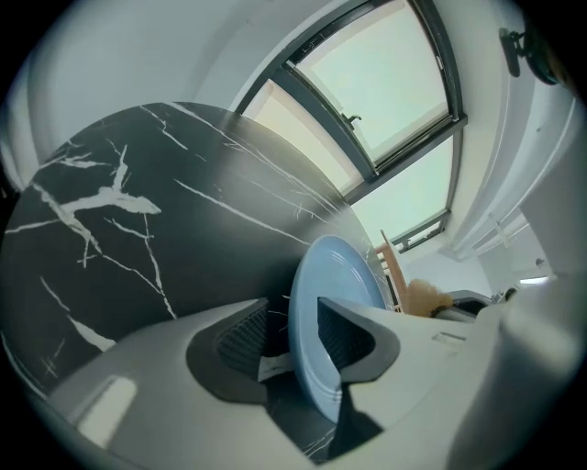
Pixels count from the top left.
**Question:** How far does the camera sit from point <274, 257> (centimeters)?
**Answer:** 15.2 centimeters

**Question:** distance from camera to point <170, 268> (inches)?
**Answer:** 3.0 inches

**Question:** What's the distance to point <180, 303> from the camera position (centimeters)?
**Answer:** 7.2 centimeters

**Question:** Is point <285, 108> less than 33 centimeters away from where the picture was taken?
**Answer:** no

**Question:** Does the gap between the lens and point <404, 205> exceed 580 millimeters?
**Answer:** yes

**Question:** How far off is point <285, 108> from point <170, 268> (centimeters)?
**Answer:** 75.6 centimeters

